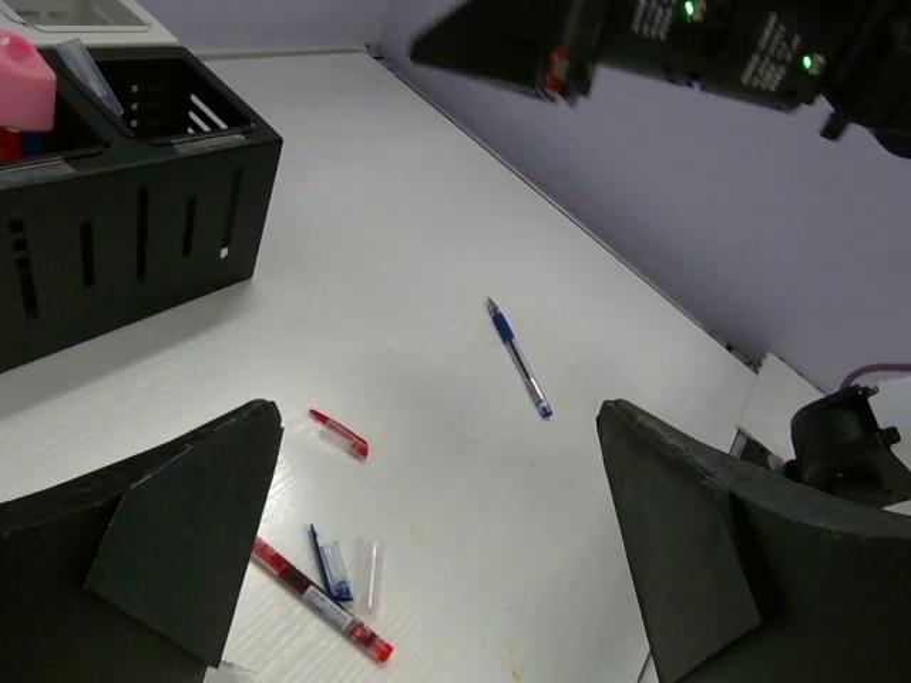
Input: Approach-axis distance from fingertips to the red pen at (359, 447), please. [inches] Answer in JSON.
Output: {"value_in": 4.2}
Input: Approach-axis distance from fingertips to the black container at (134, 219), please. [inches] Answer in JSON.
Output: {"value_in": 6.8}
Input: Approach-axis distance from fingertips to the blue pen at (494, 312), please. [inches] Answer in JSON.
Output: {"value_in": 11.2}
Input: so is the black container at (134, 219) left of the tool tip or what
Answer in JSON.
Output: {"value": true}
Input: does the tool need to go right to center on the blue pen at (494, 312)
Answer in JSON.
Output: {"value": true}
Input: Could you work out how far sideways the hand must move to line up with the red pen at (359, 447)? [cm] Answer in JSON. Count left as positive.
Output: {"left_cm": 6.2}
